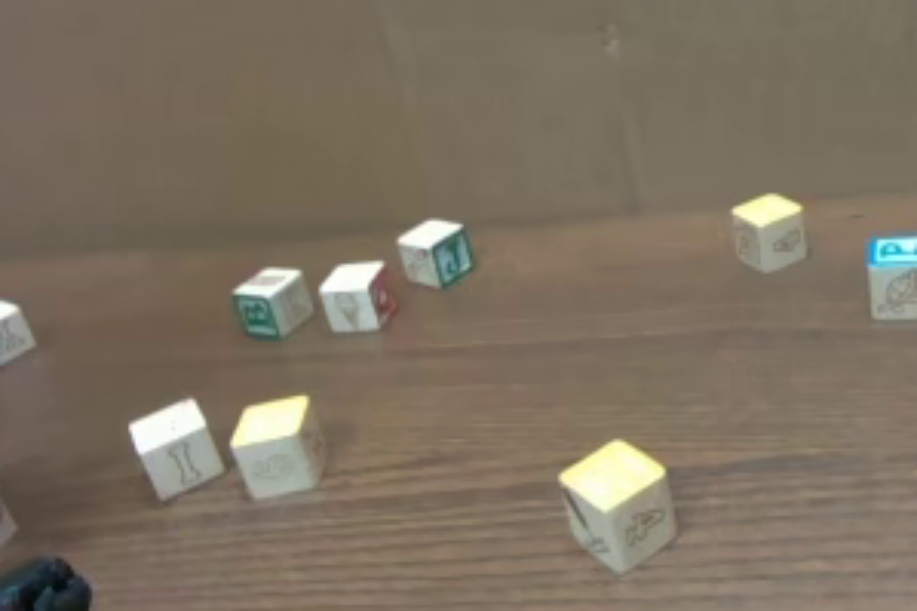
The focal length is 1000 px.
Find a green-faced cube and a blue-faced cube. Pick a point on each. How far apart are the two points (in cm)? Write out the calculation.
Green-faced cube: at (274, 299), depth ~ 56.7 cm
Blue-faced cube: at (903, 253), depth ~ 46.9 cm
Gap across the image ~ 33.1 cm
Depth gap = 56.7 - 46.9 = 9.8 cm
Straight-line distance = sqrt(gap across the image**2 + depth gap**2) = sqrt(33.1**2 + 9.8**2) = 34.5 cm
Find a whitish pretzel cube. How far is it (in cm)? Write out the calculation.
Pixel: (614, 483)
Edge pixels: (590, 455), (651, 554)
Size in the image = sqrt((651 - 590)**2 + (554 - 455)**2) = 116 px
Physical size ~ 4.2 cm
Depth = focal length * physical size / size in the image = 1000 * 4.2 / 116 = 36.2 cm
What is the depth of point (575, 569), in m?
0.364
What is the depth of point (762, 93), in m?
0.595
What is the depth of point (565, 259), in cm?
60.3
